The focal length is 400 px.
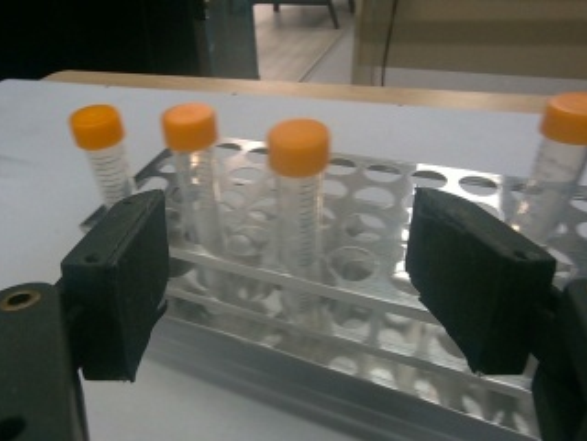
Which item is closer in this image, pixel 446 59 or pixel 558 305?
pixel 558 305

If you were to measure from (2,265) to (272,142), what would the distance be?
257 millimetres

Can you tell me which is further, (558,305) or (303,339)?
(303,339)

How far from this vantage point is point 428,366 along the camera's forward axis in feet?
0.531

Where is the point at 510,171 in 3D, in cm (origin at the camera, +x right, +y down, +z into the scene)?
(17.7, -4.0, 34.1)

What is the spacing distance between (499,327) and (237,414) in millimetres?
149

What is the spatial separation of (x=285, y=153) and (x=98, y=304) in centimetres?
7.6

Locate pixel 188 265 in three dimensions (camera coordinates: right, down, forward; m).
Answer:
(-0.051, 0.022, 0.188)

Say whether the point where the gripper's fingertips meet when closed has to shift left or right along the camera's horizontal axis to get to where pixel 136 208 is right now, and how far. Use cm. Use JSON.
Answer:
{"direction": "left", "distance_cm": 3.5}

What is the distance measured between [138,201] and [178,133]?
59mm

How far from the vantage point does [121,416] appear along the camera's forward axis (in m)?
0.189

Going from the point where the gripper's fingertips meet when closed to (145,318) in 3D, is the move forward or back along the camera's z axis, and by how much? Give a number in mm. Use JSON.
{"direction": "back", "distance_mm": 31}

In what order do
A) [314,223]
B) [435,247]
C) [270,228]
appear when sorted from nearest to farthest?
1. [435,247]
2. [314,223]
3. [270,228]

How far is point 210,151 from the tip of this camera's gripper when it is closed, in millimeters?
61

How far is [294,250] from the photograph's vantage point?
15.8 cm

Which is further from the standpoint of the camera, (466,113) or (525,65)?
(525,65)

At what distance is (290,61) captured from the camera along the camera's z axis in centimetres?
269.8

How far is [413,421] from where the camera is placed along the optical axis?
18.8 cm

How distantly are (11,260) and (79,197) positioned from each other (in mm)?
80

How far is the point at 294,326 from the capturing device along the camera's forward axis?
0.583ft

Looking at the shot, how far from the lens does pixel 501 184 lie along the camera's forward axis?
8.05 inches

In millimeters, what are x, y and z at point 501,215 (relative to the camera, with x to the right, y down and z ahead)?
(93, -2, 188)

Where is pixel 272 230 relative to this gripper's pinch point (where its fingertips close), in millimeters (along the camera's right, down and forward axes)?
(-9, -2, 65)

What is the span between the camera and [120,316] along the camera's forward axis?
2.75 inches

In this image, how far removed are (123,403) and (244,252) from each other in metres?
0.104

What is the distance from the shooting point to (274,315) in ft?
0.591

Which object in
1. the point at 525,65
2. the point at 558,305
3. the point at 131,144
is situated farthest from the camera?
the point at 525,65
